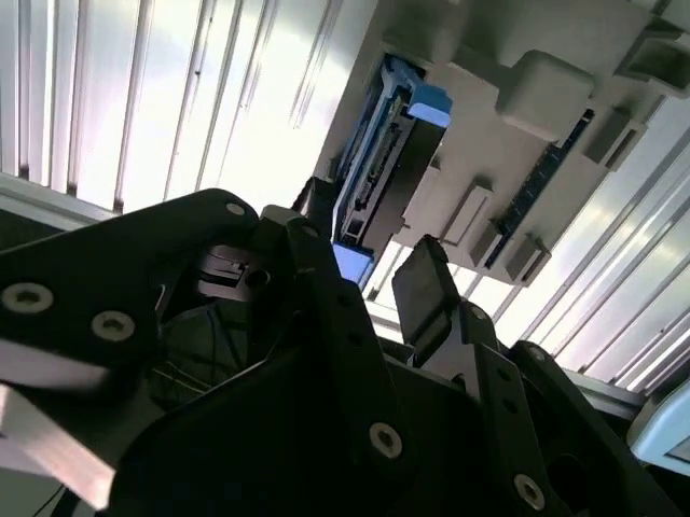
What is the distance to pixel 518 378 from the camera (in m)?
0.093

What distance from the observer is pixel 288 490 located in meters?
0.060

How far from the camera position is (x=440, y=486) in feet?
0.220

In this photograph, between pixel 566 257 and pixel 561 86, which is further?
pixel 566 257

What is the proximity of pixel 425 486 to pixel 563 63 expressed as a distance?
0.556 ft

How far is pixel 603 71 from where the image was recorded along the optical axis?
0.960 feet

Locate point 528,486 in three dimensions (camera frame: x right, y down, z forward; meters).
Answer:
(0.030, 0.037, 0.068)

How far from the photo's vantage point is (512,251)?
0.364m

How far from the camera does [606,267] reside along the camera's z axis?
0.380 metres

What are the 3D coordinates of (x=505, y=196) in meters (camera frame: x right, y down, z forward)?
(0.129, -0.048, 0.340)

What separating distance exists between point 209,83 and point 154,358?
0.298 metres

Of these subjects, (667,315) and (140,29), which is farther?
(667,315)

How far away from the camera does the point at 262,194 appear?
35.9 centimetres

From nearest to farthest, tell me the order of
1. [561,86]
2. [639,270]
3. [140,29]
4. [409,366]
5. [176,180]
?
[409,366] → [561,86] → [140,29] → [176,180] → [639,270]

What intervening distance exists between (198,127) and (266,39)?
0.086 metres

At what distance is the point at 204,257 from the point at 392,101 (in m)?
0.121

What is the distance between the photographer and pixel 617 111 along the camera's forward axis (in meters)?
0.304

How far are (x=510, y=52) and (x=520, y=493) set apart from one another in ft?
0.977

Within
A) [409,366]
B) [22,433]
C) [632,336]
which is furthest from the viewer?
[632,336]

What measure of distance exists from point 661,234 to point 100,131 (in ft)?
1.548

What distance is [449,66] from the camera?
0.295 m

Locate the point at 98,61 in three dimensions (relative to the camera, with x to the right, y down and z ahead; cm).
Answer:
(-17.9, -14.3, 31.0)

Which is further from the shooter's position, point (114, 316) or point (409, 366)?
point (409, 366)
